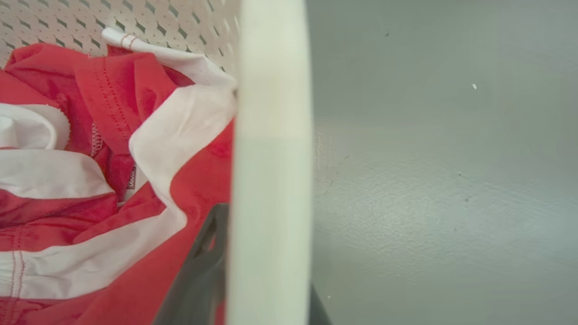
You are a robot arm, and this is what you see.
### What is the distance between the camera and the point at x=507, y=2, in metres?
Roughly 0.221 metres

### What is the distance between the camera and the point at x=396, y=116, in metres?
Roughly 0.204 metres

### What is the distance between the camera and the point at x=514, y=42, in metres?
Roughly 0.214 metres

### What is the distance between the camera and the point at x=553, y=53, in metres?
Roughly 0.210 metres

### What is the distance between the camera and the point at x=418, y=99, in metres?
Roughly 0.207 metres

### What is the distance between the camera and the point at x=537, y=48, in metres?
Roughly 0.212 metres

